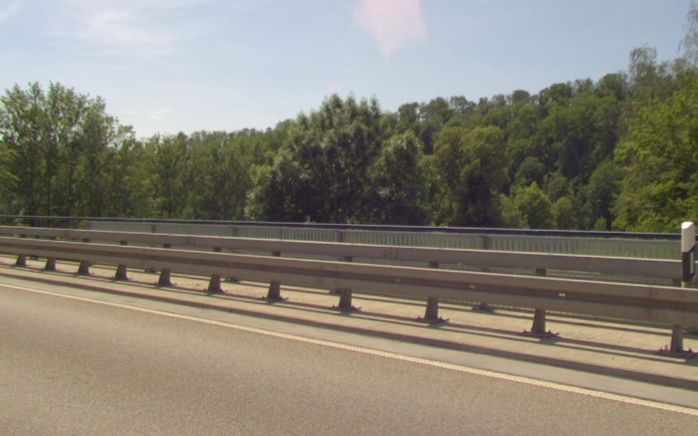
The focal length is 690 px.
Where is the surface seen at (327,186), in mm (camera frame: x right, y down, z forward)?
(-1095, -1627, 36045)

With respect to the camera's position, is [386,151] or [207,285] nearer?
[207,285]

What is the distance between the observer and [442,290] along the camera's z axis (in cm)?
740

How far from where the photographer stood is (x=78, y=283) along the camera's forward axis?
1189 cm

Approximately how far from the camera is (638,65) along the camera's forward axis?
36152 mm

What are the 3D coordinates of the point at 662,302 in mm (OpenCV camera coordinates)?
(2734, 713, 6068)

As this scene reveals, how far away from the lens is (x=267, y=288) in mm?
11063

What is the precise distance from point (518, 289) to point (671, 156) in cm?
1822

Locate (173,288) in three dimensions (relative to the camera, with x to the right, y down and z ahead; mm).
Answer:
(-2794, 1089, 11176)

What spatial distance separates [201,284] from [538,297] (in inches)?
260

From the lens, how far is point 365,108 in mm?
36713

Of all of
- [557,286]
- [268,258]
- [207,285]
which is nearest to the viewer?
[557,286]

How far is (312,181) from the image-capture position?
3408 centimetres

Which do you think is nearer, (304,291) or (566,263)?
(566,263)

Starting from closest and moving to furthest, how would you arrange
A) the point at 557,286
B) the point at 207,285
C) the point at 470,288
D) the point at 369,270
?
the point at 557,286
the point at 470,288
the point at 369,270
the point at 207,285

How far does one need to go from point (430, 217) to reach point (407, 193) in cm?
252

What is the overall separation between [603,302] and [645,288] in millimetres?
405

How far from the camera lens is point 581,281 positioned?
256 inches

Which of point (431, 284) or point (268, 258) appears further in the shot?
point (268, 258)

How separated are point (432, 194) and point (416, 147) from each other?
355cm

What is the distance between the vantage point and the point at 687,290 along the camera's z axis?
5.80 m

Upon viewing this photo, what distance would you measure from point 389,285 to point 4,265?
10.9 metres

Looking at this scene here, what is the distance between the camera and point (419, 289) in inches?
301
